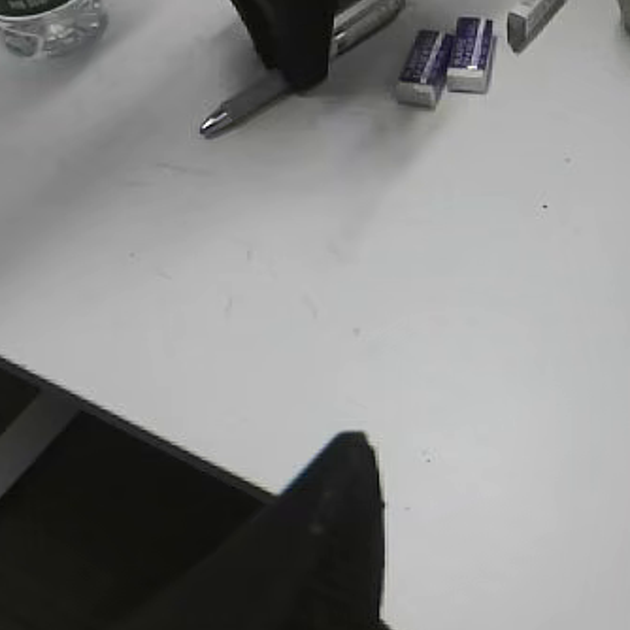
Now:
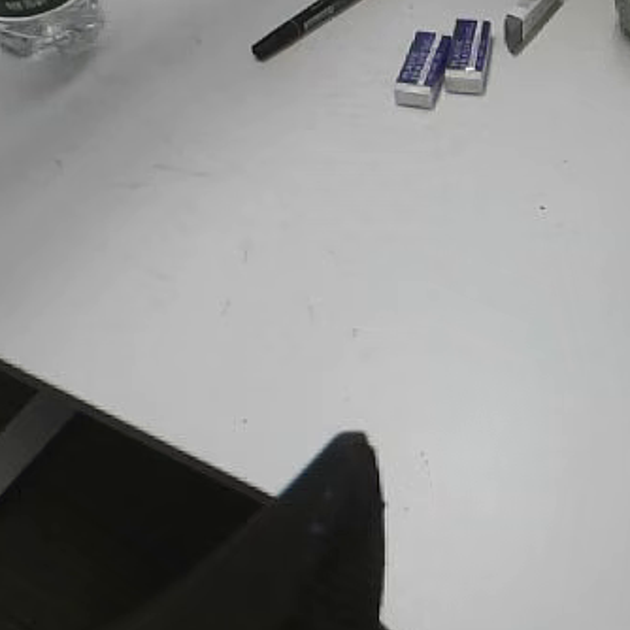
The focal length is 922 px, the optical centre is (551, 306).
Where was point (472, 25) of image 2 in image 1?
[475, 23]
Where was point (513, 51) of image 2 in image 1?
[516, 49]
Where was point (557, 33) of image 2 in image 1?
[560, 31]
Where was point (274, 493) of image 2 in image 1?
[276, 492]
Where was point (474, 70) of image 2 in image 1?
[477, 69]
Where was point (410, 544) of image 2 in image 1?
[412, 543]
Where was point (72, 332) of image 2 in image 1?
[74, 331]
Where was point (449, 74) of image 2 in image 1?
[452, 72]
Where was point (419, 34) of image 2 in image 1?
[422, 33]
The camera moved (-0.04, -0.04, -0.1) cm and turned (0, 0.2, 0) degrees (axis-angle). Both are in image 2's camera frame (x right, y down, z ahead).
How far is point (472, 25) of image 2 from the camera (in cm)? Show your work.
Same point in image 1: (475, 23)
Lens distortion: small
Without the rotation = (475, 23) rotated by (0, -0.2, 0) degrees = (472, 23)
Shift in y = 23 - 25 = -2 px, too small to triangulate
Estimated depth: about 50.4 cm
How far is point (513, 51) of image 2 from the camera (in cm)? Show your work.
Same point in image 1: (516, 49)
Lens distortion: small
Without the rotation = (516, 49) rotated by (0, -0.2, 0) degrees = (513, 49)
Shift in y = 49 - 51 = -2 px, too small to triangulate
Estimated depth: about 50.7 cm
